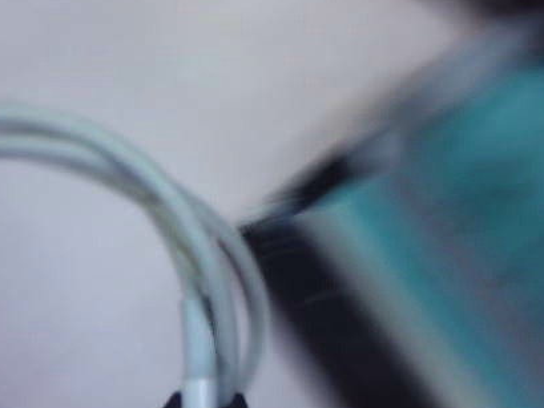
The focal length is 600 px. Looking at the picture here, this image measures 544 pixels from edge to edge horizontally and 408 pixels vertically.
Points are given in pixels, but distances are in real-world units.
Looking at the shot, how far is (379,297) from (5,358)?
0.196 meters

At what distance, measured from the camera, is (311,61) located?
1.319 feet

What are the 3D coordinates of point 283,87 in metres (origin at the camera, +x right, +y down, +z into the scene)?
(0.008, -0.077, 0.394)

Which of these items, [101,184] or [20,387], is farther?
[101,184]

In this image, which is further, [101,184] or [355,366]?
[101,184]

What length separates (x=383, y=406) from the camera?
1.049 feet

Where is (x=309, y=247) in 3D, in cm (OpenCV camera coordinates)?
(2.0, 2.3, 31.9)

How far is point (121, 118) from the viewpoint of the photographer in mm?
366

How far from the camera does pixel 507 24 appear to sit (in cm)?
31.3

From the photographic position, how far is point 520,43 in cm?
31.2

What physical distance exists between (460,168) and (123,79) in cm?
20.9

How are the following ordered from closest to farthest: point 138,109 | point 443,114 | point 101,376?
point 443,114
point 101,376
point 138,109

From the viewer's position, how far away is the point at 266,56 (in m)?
0.396

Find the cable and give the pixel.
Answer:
(104, 239)

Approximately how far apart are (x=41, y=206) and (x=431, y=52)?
0.911ft

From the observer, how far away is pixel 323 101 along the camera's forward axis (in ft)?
1.303

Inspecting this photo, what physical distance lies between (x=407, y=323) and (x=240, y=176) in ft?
0.449

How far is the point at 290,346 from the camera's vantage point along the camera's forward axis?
1.133 feet
